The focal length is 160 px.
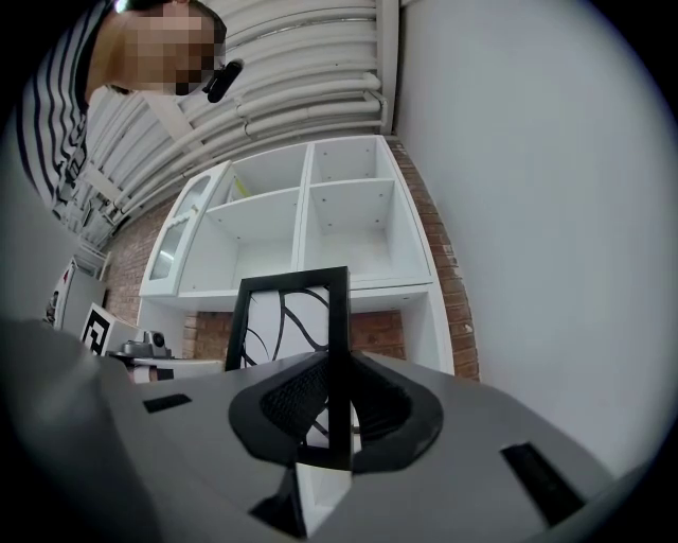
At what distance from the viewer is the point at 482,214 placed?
0.422 meters

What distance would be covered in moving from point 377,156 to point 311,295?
26.39 inches

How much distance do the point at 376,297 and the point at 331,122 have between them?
131.3cm

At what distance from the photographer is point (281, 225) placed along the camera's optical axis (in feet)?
1.837

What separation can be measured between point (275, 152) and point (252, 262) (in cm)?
47.7

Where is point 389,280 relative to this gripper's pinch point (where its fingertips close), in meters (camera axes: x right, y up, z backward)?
(0.105, 0.035, -0.203)

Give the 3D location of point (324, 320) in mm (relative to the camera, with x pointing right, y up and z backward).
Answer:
(-12, -39, -123)

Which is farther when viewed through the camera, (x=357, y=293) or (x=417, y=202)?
(x=417, y=202)

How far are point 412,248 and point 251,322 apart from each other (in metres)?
0.348

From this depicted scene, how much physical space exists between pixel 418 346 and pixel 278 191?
586mm

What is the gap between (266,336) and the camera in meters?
0.126

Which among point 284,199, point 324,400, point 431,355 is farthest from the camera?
point 284,199

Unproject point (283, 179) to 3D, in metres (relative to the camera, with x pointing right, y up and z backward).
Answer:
(-0.267, 0.433, -0.673)

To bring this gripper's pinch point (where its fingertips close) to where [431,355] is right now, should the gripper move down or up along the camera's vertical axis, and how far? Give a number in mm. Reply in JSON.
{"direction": "down", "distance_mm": 117}

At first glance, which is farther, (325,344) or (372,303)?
(372,303)

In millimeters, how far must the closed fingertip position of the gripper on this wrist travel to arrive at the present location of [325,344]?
12

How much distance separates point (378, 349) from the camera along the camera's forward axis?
49.0 centimetres

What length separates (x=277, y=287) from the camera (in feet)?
0.449

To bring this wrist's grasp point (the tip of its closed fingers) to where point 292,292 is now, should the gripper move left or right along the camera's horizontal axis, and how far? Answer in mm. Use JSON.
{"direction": "left", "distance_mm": 34}

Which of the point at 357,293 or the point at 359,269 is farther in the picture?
the point at 359,269

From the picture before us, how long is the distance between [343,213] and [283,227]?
23.1 cm

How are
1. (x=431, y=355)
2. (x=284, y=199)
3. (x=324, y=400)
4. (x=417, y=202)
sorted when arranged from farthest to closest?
(x=417, y=202), (x=284, y=199), (x=431, y=355), (x=324, y=400)

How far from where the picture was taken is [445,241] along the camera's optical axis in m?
0.652

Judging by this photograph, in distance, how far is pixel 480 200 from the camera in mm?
418

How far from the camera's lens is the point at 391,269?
1.801 feet

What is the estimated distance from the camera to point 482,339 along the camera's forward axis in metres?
0.450

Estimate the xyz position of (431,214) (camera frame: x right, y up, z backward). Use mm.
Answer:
(457, 283, -712)
